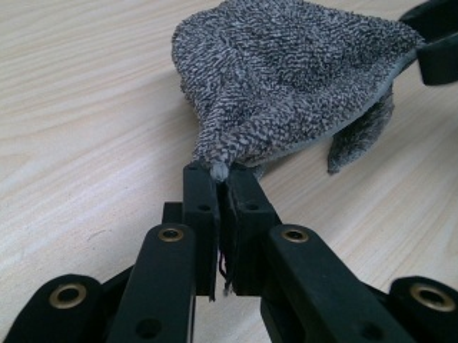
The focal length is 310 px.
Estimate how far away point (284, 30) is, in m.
0.157
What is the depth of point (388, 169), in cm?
20.3
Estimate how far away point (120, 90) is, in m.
0.206
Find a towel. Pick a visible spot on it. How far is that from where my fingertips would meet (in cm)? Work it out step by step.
Where the fingertips would meet: at (214, 192), depth: about 11.4 cm
Towel: at (289, 65), depth: about 15.0 cm
Ahead = object depth - fingertip depth = 15.0 - 11.4 = 3.6 cm
Right of the fingertips: about 4.0 cm
Down from the fingertips: about -5.9 cm
Total distance = sqrt(ahead^2 + right^2 + down^2) = sqrt(3.6^2 + 4.0^2 + (-5.9)^2) = 8.0 cm
